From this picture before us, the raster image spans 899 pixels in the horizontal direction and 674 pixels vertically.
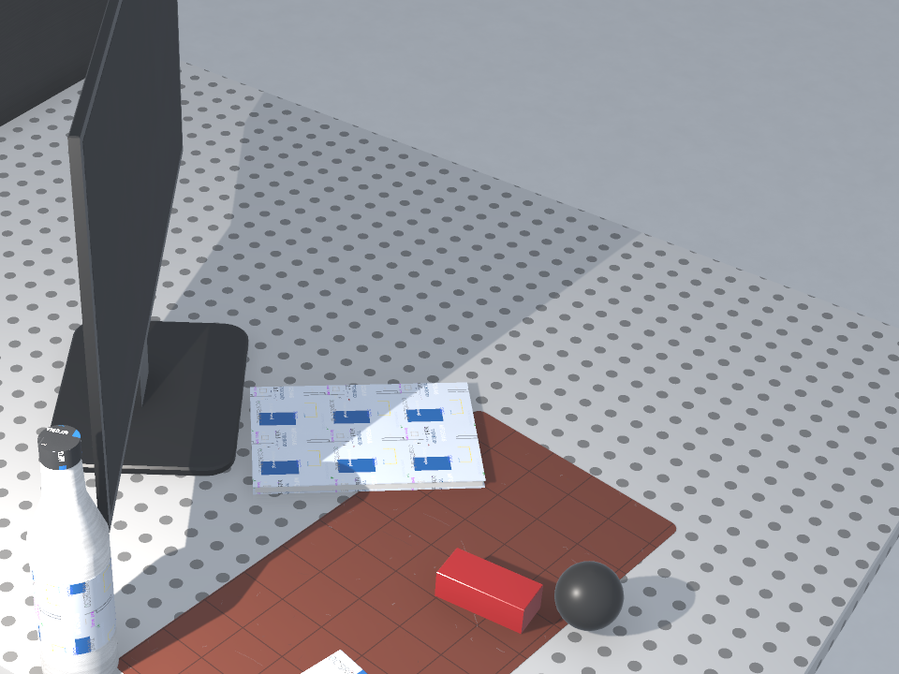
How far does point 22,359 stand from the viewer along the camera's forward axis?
5.569 feet

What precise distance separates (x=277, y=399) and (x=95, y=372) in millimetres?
391

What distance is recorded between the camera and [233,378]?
1.678m

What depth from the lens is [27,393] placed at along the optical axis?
5.437 ft

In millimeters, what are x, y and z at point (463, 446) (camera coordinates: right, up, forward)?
(12, -100, 1619)

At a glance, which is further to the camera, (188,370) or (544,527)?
(188,370)

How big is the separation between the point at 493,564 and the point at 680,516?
7.92 inches

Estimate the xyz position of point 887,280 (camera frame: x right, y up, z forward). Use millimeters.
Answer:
(884, 114, 3569)

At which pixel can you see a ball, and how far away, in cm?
[589,595], 141.9 cm

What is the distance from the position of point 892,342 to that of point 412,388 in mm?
505

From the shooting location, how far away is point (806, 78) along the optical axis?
167.05 inches

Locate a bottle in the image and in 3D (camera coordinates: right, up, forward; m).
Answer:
(70, 564), at (-0.277, -0.167, 1.291)

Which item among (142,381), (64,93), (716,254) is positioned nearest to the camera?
(142,381)

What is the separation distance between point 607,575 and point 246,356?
462 mm

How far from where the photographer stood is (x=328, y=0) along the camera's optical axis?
4.422 metres

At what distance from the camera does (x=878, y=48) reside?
4.392 meters

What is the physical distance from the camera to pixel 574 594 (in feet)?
4.669

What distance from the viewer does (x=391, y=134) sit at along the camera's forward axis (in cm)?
391.5

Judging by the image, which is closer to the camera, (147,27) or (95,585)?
(95,585)
